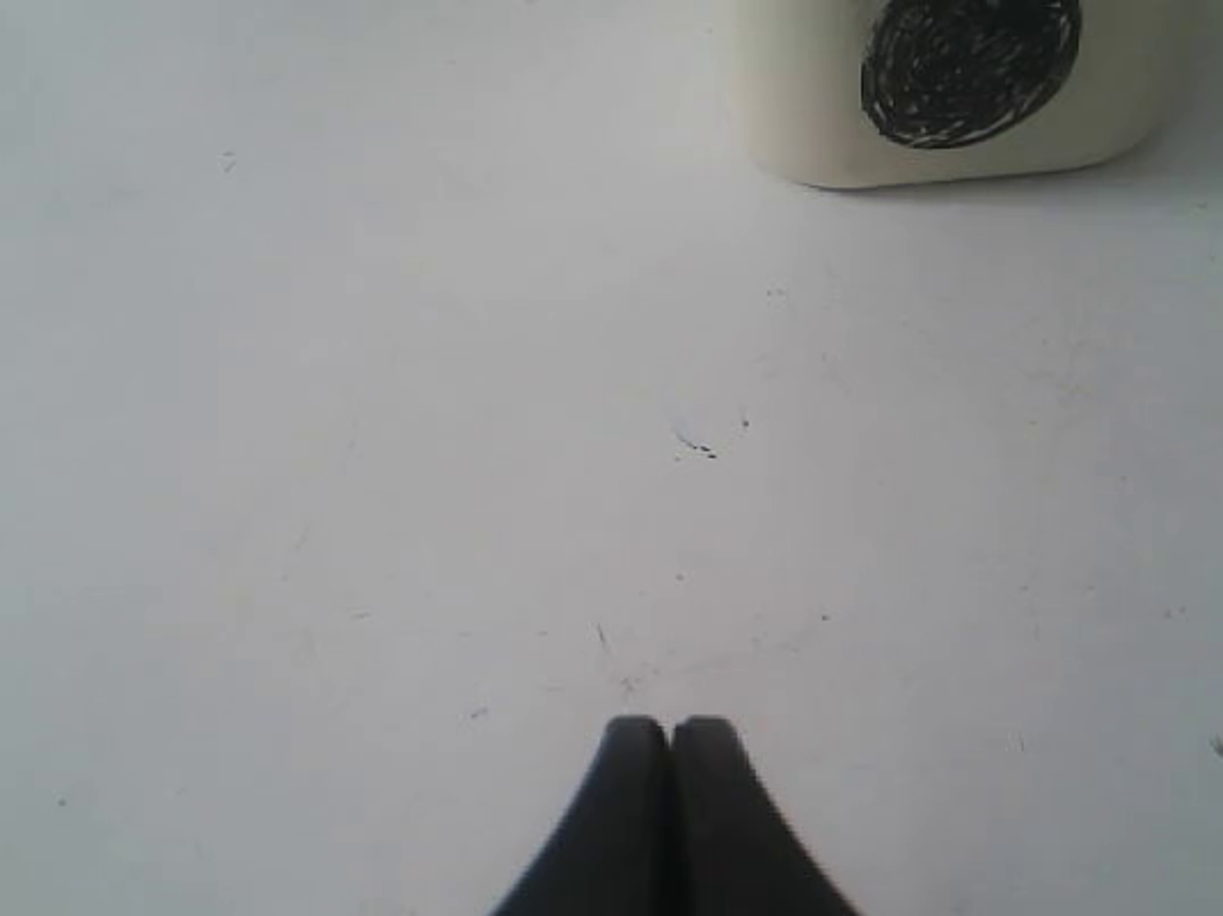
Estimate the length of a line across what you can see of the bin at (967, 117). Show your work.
True span ≈ 14.9 cm
Edge pixels: (734, 93), (1171, 93)
Span in pixels = 1171 - 734 = 437 px
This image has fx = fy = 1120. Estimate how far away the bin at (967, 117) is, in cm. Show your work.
Depth = focal length * true span / span in pixels = 1120 * 14.9 / 437 = 38.2 cm
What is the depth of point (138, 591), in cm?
30.1
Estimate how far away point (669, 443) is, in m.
0.327
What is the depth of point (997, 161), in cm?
39.6
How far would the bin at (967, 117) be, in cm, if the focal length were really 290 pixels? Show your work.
Depth = focal length * true span / span in pixels = 290 * 14.9 / 437 = 9.9 cm
